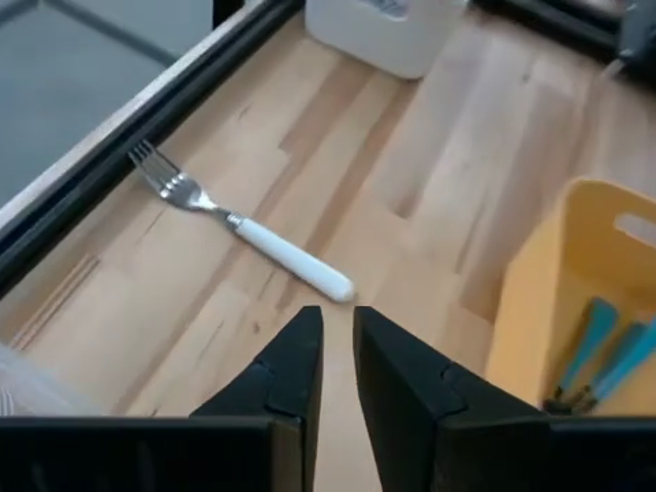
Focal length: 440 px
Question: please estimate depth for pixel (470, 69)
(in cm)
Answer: 44.5

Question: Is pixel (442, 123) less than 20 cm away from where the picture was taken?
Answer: No

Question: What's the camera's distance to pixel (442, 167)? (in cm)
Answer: 36.5

